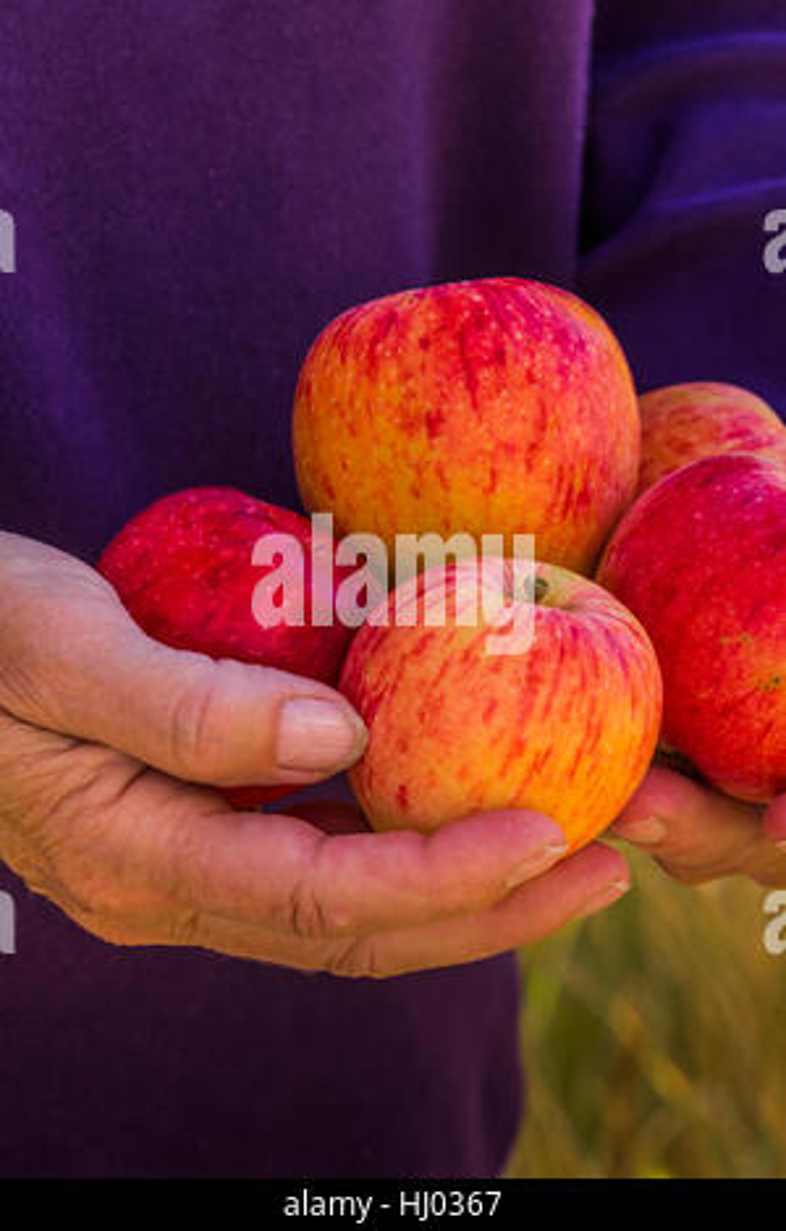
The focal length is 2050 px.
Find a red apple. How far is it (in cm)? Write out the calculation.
Pixel: (470, 417)
Opposite edges: (297, 404), (637, 433)
Span in pixels = sqrt((637 - 297)**2 + (433 - 404)**2) = 341 px
True span ~ 7.2 cm
Depth = focal length * true span / span in pixels = 2050 * 7.2 / 341 = 43.3 cm
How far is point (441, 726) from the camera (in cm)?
38.9
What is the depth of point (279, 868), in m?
0.383
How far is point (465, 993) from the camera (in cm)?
57.6
